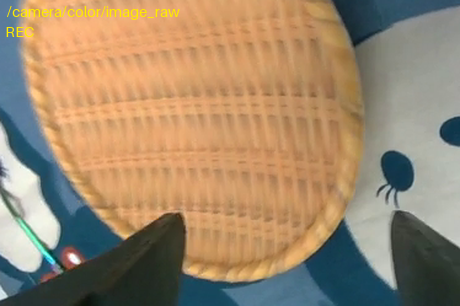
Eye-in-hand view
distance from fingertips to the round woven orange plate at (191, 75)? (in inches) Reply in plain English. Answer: I estimate 4 in.
